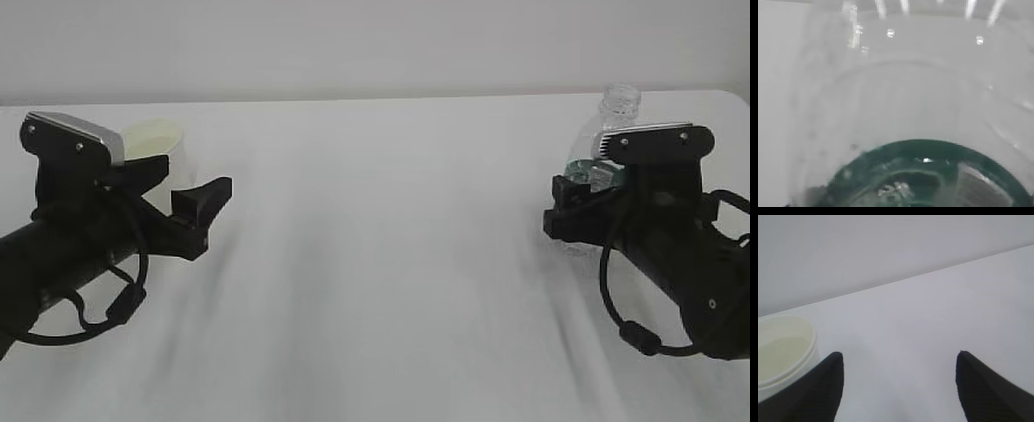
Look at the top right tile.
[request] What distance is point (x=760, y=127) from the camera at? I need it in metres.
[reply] 0.241 metres
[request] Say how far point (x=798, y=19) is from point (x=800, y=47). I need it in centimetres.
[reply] 4.4 centimetres
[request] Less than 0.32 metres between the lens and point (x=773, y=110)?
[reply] Yes
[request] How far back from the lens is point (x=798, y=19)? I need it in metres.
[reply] 0.345 metres
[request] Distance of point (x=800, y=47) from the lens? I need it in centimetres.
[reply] 31.2 centimetres
